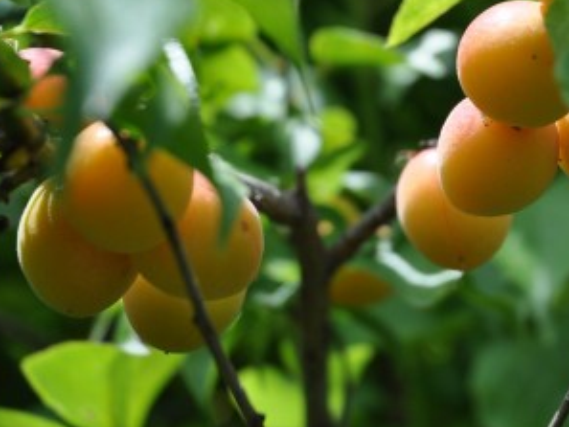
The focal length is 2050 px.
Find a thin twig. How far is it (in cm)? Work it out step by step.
Position in the image: (361, 232)
Edges: (328, 272), (393, 194)
Apparent size = √((393 - 328)² + (272 - 194)²) = 102 px
Real size ≈ 3.6 cm
Distance = focal length × real size / apparent size = 2050 × 3.6 / 102 = 72.4 cm
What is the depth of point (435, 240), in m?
0.651
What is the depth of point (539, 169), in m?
0.597
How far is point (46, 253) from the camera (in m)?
0.572
